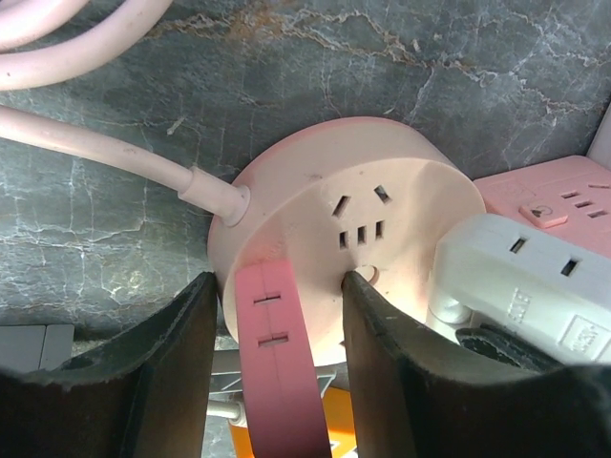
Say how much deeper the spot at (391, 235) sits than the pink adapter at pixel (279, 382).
Just about 1.5 in.

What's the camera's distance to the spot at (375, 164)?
The depth is 4.6 in.

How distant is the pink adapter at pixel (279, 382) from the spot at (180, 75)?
Roughly 3.4 in.

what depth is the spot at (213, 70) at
Estimated at 4.5 in.

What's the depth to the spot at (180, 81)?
4.5 in, roughly.

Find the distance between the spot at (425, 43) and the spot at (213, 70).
That's roughly 2.6 in.

